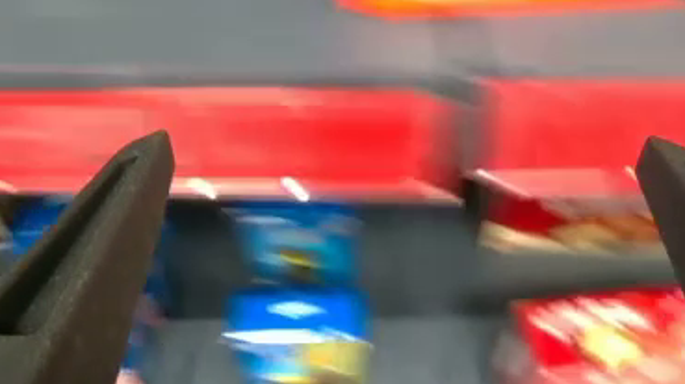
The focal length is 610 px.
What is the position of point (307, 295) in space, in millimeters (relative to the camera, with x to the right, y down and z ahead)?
(-27, 82, 483)

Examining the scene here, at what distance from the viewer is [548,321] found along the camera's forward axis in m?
0.478

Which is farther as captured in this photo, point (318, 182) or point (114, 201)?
point (318, 182)

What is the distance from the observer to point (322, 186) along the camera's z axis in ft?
0.792

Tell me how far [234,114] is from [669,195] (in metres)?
0.157

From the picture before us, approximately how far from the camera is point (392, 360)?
57.7cm

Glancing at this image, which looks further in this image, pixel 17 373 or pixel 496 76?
pixel 496 76

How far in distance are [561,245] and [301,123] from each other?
18.62 inches

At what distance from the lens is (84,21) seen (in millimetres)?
246

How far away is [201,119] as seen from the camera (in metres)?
0.229

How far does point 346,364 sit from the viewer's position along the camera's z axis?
504mm

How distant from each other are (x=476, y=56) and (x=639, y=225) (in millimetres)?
449

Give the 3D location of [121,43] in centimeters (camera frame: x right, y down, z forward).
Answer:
(-8.5, -5.8, 23.6)

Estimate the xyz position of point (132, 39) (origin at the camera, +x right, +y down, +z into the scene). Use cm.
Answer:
(-8.2, -6.0, 23.8)

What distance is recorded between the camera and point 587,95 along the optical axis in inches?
8.65

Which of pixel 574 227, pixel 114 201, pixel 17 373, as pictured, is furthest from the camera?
pixel 574 227

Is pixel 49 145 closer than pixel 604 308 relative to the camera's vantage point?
Yes

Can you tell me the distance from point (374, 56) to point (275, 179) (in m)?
0.062

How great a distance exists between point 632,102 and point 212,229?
513 millimetres

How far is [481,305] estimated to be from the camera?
0.603 metres

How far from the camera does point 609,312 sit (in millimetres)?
475

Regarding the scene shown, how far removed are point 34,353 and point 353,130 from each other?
0.541 ft

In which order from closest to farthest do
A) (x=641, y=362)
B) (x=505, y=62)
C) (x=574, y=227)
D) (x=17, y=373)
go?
(x=17, y=373) → (x=505, y=62) → (x=641, y=362) → (x=574, y=227)
